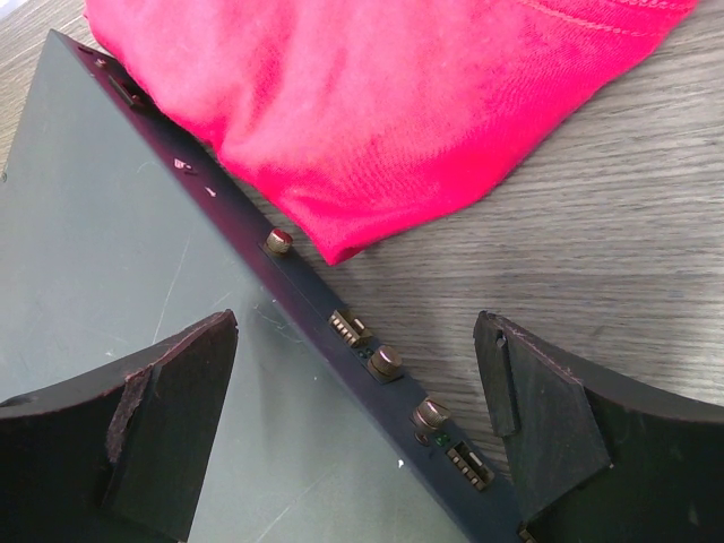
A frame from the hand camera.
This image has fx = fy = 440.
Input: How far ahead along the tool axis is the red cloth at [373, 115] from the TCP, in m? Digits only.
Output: 0.070
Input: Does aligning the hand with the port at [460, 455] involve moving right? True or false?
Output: True
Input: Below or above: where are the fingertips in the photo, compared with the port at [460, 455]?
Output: Above
